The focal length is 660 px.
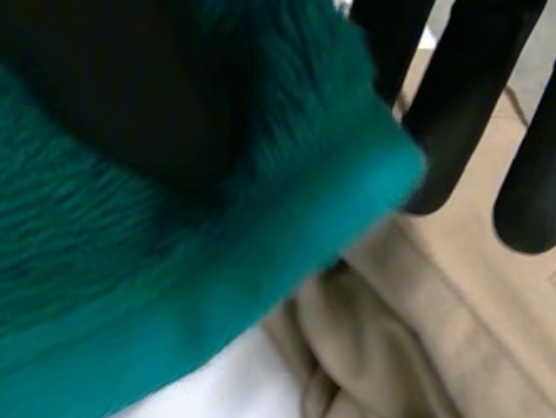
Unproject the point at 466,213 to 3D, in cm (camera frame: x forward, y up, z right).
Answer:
(19.9, -0.1, 5.8)

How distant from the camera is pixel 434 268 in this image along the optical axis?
17.6 cm

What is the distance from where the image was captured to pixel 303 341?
0.677 ft

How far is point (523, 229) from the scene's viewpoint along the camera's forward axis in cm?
11.8

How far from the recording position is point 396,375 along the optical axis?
0.19 meters

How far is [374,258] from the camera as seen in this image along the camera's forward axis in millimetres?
183

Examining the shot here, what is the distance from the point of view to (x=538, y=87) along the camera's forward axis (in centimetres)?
53.9

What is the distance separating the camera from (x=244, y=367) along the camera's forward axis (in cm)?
19.7

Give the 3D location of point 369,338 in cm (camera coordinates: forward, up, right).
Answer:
(19.2, -3.8, 2.7)

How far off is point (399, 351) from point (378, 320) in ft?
0.04

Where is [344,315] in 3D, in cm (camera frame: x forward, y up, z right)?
(19.8, -3.2, 2.0)

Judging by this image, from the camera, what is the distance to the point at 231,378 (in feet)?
0.63

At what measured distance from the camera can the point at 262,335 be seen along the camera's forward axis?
203 mm
